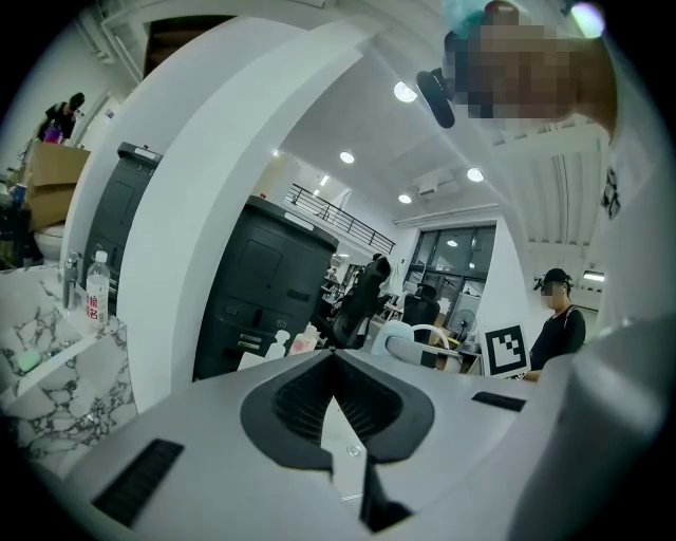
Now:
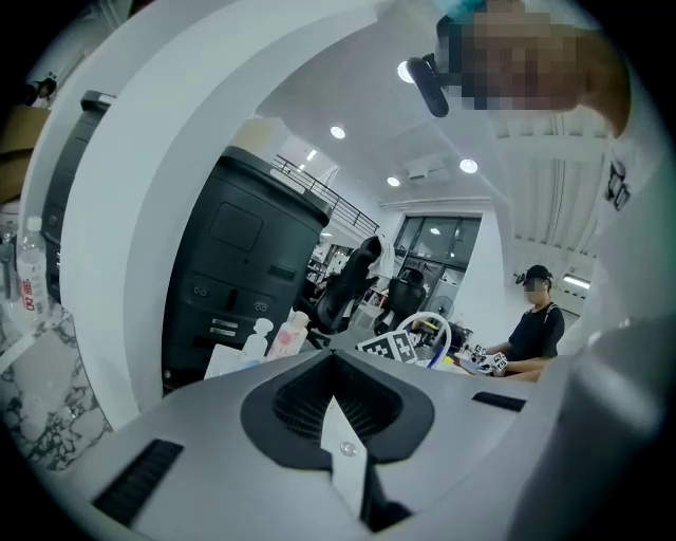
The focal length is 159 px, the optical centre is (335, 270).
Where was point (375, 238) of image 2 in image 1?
[383, 258]
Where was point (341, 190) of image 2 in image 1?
[355, 212]
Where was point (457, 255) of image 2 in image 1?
[477, 265]
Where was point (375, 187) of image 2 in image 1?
[388, 206]
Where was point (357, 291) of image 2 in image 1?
[370, 309]
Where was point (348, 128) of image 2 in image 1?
[356, 152]
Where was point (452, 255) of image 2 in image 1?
[472, 266]
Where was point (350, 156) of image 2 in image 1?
[361, 178]
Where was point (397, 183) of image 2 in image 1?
[409, 200]
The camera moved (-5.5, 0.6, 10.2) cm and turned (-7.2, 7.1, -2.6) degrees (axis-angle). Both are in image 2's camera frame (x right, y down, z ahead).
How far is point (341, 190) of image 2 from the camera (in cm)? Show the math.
Match in image 1: (355, 212)
Lens distortion: small
Without the rotation = (355, 212) rotated by (7.2, -7.1, 2.6) degrees = (339, 189)
Shift in x = 339 - 341 = -2 px, too small to triangulate
Estimated depth ≈ 598.4 cm
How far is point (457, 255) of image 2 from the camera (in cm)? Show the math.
Match in image 1: (477, 265)
Lens distortion: too large to triangulate
Estimated depth ≈ 442.4 cm
